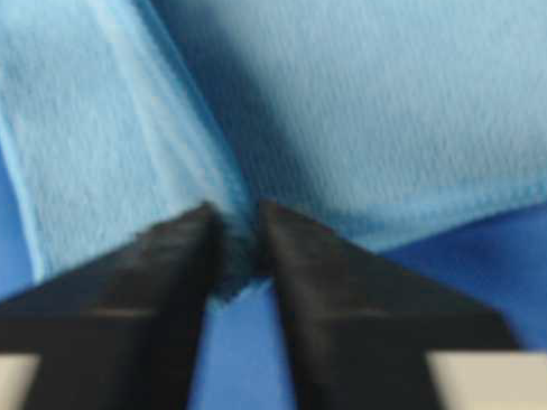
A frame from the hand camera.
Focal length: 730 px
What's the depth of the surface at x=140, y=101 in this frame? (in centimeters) 17.6 centimeters.
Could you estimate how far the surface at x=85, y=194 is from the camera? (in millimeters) 179 millimeters.
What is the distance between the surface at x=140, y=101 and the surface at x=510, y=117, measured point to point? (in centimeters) 8.9 centimeters.
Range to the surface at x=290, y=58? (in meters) 0.178 meters.
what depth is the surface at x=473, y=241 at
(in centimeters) 17.4 centimeters.
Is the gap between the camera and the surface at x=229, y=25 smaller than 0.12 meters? Nope.
